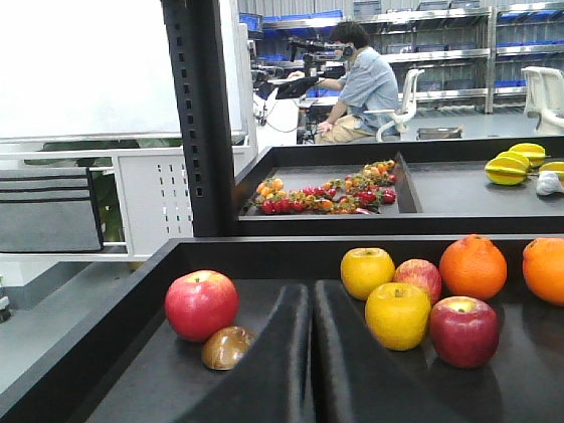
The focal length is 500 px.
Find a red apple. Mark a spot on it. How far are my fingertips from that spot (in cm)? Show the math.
Where the fingertips would meet: at (312, 319), depth ≈ 12.0 cm
Red apple: at (202, 298), depth ≈ 63.4 cm
Forward = object depth - fingertip depth = 63.4 - 12.0 = 51.4 cm
Right of the fingertips ≈ -13.9 cm
Down from the fingertips ≈ 10.1 cm
Straight-line distance = √(forward² + right² + down²) = √(51.4² + (-13.9)² + 10.1²) = 54.2 cm
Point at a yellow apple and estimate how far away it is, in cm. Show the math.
Location: (398, 307)
Opposite edges: (365, 310), (427, 321)
Size in pixels = √((427 - 365)² + (321 - 310)²) = 63 px
True size ≈ 7.7 cm
Distance = focal length × true size / size in pixels = 500 × 7.7 / 63 = 61.1 cm
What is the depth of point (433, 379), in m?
0.57
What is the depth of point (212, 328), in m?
0.64
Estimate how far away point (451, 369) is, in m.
0.59
